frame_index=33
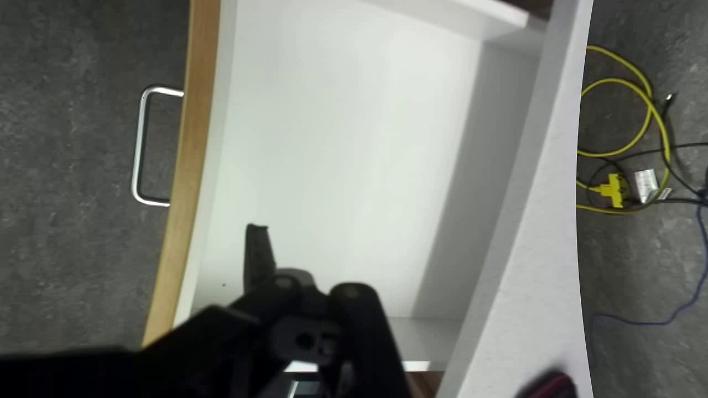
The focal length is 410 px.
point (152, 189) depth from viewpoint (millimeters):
1140
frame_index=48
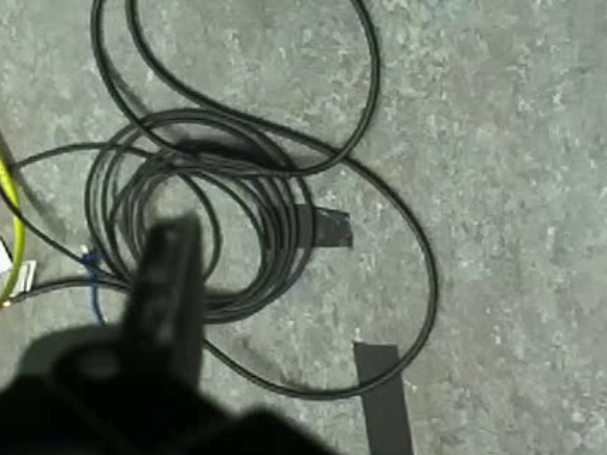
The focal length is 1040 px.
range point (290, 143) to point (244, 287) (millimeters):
181
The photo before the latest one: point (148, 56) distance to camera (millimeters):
1053
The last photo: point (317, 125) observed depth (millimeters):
1061
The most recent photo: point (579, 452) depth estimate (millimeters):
1089
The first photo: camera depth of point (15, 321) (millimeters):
1230
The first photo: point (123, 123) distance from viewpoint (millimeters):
1091
